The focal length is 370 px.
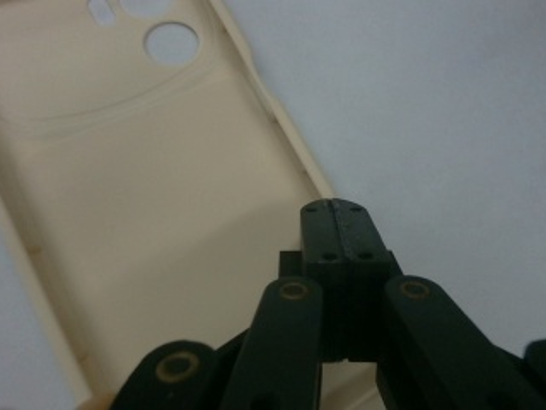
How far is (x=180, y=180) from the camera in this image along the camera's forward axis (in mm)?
106

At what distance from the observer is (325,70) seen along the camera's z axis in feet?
0.424

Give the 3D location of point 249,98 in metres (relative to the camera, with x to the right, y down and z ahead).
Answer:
(-0.007, -0.035, 0.124)

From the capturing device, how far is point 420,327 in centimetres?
5.6

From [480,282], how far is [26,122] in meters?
0.149

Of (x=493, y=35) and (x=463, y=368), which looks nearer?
(x=463, y=368)

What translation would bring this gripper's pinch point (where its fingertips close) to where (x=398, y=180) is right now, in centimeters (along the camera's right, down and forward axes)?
(2.4, -1.6, 0.8)

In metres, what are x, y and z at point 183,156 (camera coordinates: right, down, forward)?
(-0.027, -0.015, 0.117)

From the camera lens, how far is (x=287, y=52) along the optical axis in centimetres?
13.0

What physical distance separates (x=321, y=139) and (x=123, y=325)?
0.079 metres

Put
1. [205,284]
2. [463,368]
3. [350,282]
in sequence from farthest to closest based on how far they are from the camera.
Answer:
[205,284] > [350,282] > [463,368]

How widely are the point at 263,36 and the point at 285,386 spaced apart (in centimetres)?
11.8

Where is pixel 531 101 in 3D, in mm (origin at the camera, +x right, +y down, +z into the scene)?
(98, -39, 133)

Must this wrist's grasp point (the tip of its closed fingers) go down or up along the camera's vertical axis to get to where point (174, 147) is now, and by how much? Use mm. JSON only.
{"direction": "up", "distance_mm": 25}

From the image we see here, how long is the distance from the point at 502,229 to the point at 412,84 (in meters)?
0.060

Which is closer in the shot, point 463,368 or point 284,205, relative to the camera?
point 463,368

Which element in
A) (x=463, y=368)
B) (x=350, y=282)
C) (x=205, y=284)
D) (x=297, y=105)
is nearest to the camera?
(x=463, y=368)

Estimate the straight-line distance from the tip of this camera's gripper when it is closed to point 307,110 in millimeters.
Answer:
42

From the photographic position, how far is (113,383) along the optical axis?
0.288 ft

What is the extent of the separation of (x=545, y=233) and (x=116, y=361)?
13.6cm

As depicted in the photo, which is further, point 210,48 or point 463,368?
point 210,48

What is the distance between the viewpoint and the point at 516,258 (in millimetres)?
116

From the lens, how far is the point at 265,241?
0.100 metres

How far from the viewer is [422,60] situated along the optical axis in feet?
0.440

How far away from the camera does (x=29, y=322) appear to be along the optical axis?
0.335 ft

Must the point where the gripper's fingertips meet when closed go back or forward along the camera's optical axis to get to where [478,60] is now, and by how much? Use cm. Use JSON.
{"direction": "forward", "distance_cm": 2.3}
